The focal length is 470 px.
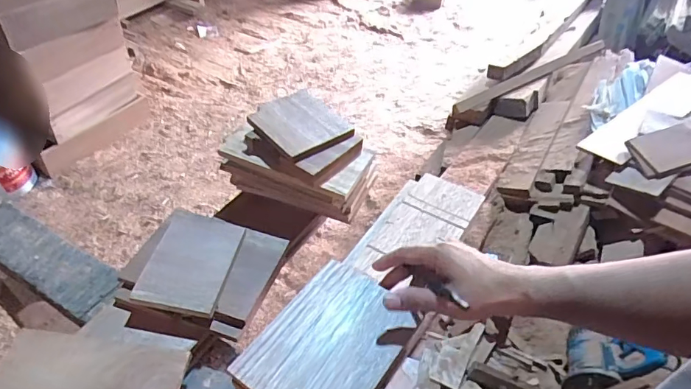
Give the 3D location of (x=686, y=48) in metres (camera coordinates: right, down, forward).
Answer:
(1.093, -0.468, 1.501)

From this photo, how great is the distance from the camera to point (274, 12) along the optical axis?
2713mm

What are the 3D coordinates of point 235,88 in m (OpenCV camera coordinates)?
(-0.535, -0.513, 2.277)

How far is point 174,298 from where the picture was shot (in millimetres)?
557

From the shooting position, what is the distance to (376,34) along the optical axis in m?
2.65

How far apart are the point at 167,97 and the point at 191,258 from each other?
1694 mm

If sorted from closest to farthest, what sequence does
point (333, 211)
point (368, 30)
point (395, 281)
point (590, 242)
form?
point (395, 281), point (333, 211), point (590, 242), point (368, 30)

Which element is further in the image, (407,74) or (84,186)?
(407,74)

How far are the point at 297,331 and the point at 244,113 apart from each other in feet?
5.81

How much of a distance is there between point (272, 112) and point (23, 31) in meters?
1.23

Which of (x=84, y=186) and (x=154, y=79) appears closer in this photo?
(x=84, y=186)

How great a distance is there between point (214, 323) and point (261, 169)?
0.718 feet

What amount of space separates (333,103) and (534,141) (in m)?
1.08

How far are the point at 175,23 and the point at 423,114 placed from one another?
1425 mm

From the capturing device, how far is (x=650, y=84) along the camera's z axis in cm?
141.7

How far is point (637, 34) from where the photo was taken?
172.7 centimetres

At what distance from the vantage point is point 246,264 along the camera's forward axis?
608 mm

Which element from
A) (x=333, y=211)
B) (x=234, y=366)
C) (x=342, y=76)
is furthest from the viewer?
(x=342, y=76)

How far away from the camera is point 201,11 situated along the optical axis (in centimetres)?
259.7

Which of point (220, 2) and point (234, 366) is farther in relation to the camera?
point (220, 2)

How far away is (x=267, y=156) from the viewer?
64.1cm

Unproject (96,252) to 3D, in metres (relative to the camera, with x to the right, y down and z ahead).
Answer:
(-0.829, 0.192, 1.560)

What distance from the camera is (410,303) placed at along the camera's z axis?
495 millimetres
